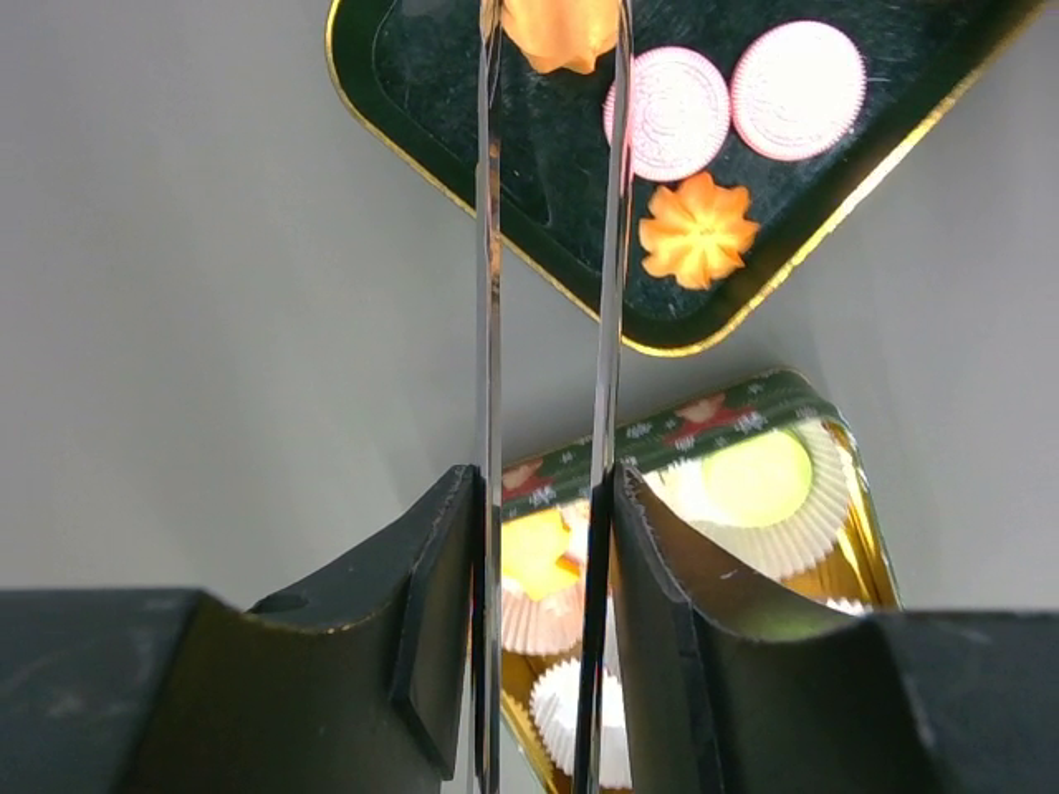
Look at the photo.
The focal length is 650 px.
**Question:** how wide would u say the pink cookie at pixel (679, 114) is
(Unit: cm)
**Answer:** Maybe 3.5 centimeters.

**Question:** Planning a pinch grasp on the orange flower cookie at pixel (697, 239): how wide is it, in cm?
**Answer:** It's about 3.9 centimeters across.

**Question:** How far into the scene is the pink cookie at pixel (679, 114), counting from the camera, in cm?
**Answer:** Close to 23.1 centimeters.

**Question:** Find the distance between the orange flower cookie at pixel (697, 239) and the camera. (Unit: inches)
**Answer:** Close to 9.5 inches.

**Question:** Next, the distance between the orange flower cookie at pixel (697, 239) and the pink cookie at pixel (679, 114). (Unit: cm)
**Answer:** About 4.4 centimeters apart.

